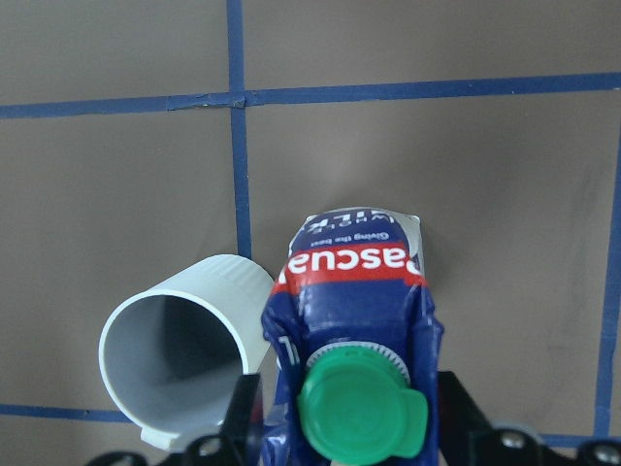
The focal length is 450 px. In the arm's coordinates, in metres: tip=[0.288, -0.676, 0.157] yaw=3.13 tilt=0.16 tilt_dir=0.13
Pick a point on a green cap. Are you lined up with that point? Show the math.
Green cap: pixel (363, 417)
Going straight down, the gripper lands at: (346, 398)
Gap right in the image ≈ 0.008 m
Gap up in the image ≈ 0.014 m (measured parallel to the ground, though from here the point appears below the landing spot)
Image right, in the arm's axes = (cos(yaw), sin(yaw)) = (cos(3.13), sin(3.13)) = (-1.000, 0.012)
Image up, in the arm's axes = (-sin(yaw), cos(yaw)) = (-0.012, -1.000)
Move = gap right · image right + gap up · image up = 0.008 · (-1.000, 0.012) + 0.014 · (-0.012, -1.000) = (-0.008, -0.014) m
New position = tip + move = (0.288, -0.676) + (-0.008, -0.014) = (0.280, -0.690) m
Distance to move = √((-0.008)² + (-0.014)²) = 0.016 m
Lined up (within 0.02 m)? 0.016 < 0.02, so yes
